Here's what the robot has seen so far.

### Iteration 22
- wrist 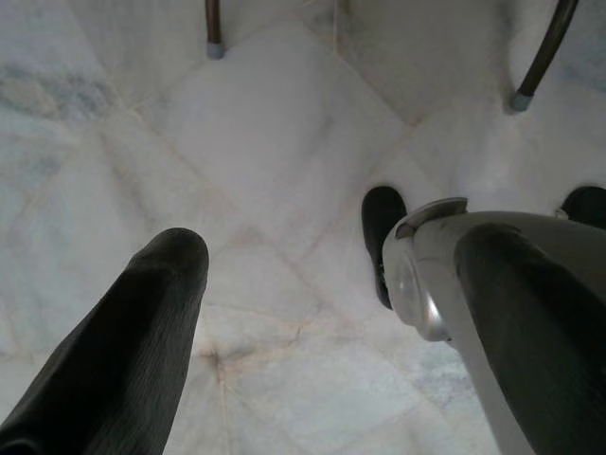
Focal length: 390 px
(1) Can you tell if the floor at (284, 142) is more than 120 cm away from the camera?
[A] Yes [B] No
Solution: [B]
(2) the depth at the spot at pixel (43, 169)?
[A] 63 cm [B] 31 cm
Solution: [A]
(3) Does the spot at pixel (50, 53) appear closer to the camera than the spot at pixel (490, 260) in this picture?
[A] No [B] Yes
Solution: [A]
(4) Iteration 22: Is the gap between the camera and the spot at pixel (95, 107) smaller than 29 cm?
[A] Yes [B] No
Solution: [B]

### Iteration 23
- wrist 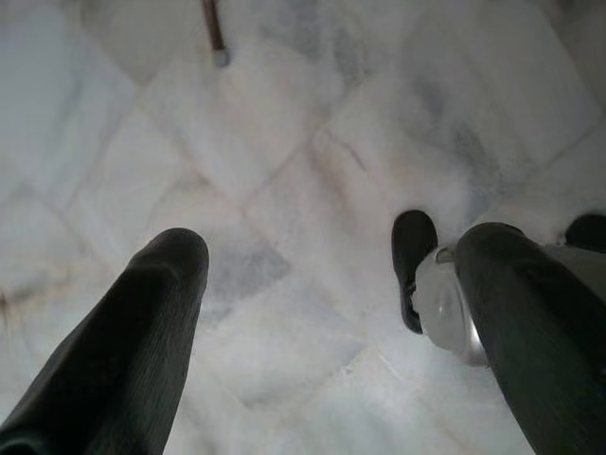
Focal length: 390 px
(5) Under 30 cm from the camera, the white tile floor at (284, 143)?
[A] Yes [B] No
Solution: [B]
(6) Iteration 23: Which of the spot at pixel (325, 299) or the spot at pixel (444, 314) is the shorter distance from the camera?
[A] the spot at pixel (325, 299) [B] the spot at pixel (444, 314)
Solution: [B]
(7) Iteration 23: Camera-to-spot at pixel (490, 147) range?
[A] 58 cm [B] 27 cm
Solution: [A]
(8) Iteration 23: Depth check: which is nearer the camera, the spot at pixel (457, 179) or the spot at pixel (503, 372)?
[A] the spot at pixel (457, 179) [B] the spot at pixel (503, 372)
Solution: [B]
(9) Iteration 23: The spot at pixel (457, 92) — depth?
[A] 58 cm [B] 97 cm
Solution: [A]
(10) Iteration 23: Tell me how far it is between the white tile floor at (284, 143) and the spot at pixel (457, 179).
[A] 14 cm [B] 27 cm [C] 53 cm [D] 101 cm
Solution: [B]
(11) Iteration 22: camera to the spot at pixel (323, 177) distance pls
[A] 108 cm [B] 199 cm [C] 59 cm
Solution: [C]
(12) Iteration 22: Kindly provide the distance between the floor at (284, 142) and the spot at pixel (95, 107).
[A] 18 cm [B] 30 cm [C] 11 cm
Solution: [B]
